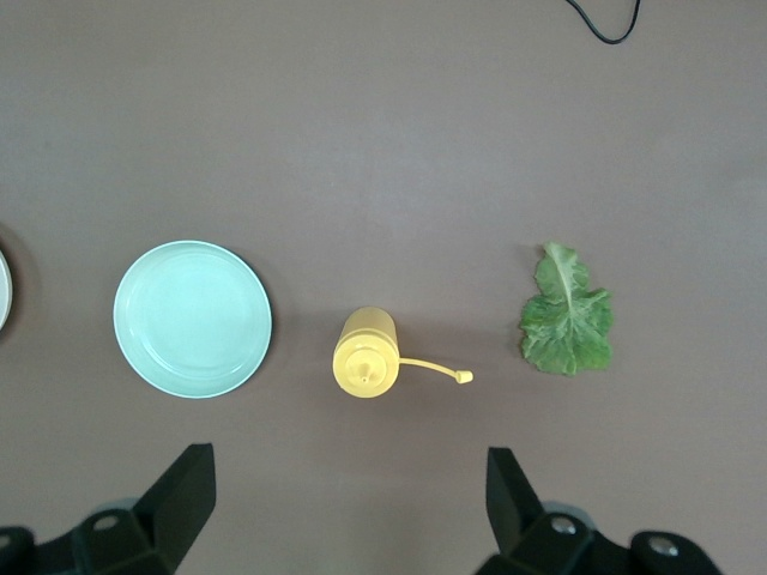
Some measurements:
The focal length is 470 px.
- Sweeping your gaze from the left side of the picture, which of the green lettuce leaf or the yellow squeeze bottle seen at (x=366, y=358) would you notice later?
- the green lettuce leaf
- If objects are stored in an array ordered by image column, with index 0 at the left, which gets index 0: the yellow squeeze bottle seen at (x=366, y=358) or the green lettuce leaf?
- the yellow squeeze bottle
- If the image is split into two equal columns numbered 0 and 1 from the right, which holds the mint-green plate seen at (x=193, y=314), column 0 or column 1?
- column 1
